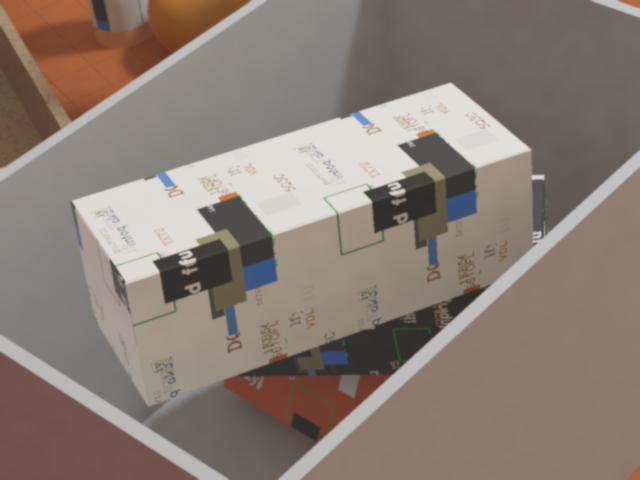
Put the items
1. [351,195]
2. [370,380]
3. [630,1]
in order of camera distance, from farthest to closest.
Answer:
1. [630,1]
2. [370,380]
3. [351,195]

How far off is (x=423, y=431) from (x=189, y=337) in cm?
11.7

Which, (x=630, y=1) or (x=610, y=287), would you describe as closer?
(x=610, y=287)

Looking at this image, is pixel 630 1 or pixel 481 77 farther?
pixel 630 1

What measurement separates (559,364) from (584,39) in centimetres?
20.9

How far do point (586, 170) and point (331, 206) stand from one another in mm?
261

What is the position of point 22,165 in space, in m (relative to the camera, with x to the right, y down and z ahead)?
(-0.150, -0.038, 0.831)

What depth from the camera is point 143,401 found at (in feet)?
3.215

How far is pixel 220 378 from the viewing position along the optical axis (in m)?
0.772

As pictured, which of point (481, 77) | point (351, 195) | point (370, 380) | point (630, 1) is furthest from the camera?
point (630, 1)

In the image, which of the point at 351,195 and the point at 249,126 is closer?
the point at 351,195

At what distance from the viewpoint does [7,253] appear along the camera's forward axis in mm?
845

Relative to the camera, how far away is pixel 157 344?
74.7cm

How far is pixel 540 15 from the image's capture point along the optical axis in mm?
925

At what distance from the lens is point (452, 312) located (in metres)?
0.842

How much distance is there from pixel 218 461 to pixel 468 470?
0.233m

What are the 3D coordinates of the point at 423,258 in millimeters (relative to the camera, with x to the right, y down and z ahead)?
(50, 9, 791)

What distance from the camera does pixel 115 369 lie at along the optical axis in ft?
3.111

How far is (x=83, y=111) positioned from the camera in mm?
1246

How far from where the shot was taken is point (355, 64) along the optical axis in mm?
1013

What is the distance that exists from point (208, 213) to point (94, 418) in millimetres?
119

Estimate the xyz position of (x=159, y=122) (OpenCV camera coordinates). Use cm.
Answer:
(-8.7, -6.4, 89.6)

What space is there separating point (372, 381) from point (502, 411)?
5.95 inches
